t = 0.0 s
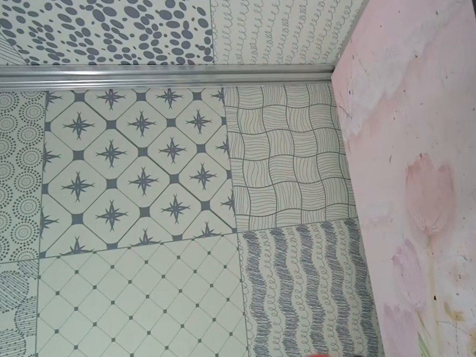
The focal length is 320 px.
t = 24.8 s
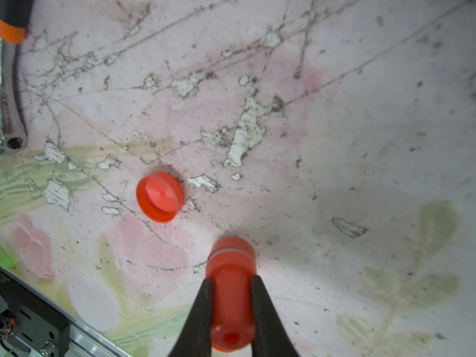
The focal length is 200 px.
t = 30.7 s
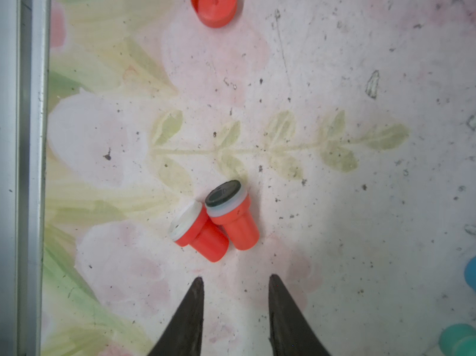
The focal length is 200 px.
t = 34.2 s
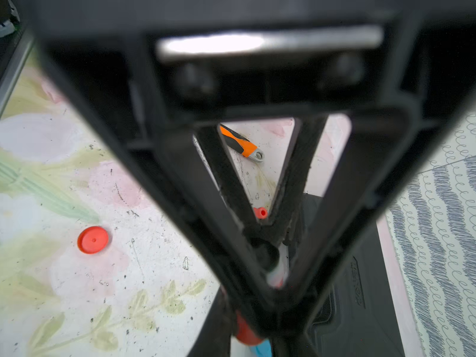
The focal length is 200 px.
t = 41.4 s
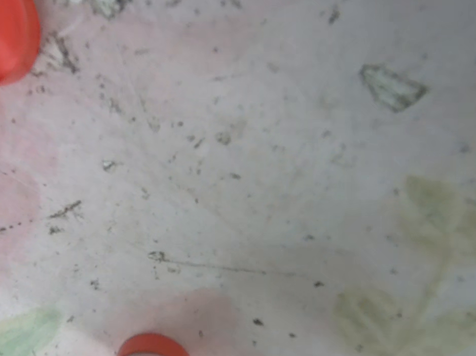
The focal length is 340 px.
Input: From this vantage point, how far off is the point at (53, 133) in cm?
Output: 8.4 cm
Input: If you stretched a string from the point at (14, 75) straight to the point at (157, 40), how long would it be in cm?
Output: 3.6 cm
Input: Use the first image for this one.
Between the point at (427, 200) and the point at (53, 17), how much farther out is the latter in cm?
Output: 21.8 cm
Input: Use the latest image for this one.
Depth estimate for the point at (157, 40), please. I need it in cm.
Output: 8.2 cm
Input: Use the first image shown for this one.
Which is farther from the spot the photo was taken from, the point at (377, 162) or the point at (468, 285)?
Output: The point at (377, 162)
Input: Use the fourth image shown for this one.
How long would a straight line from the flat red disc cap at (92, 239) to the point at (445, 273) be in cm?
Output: 64.8 cm
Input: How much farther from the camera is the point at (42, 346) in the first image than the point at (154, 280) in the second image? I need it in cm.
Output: 46.6 cm
